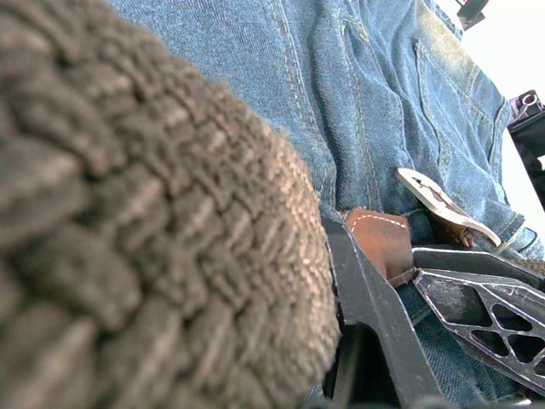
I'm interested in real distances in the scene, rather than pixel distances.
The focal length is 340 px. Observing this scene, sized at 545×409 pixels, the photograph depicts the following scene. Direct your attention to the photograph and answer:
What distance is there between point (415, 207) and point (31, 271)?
0.15 metres

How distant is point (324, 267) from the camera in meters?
0.06

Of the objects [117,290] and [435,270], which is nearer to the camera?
[117,290]

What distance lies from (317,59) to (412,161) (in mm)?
73

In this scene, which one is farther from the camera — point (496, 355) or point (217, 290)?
point (496, 355)

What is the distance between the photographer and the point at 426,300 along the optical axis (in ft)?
0.36

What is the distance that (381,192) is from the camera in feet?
0.49

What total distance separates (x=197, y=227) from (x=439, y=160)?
22.3 centimetres

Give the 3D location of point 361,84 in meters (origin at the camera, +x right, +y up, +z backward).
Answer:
(0.044, 0.060, -0.168)

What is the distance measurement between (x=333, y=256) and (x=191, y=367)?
3.8cm

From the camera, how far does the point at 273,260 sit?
0.05 meters

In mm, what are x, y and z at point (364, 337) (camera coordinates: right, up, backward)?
(17, -24, -61)

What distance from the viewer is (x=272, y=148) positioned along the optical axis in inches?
2.48

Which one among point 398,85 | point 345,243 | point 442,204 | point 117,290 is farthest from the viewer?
point 398,85

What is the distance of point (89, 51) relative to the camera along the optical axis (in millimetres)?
42

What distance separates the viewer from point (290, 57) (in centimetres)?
15.0

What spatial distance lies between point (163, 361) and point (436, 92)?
0.30 metres

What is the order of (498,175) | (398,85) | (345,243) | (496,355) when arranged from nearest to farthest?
(345,243), (496,355), (398,85), (498,175)

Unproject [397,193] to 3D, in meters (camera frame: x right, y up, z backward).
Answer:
(0.057, 0.005, -0.153)

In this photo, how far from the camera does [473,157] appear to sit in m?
0.29

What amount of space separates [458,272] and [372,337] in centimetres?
6.5

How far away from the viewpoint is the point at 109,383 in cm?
3.8

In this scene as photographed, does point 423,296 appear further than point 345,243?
Yes
